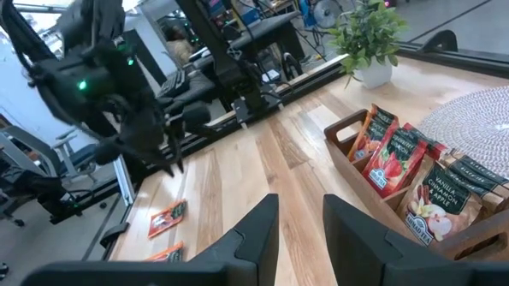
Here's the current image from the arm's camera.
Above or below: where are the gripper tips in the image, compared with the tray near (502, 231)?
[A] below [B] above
B

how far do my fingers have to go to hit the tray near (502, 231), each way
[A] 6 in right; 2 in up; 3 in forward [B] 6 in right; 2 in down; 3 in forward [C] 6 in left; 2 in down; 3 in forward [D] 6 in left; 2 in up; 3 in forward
B

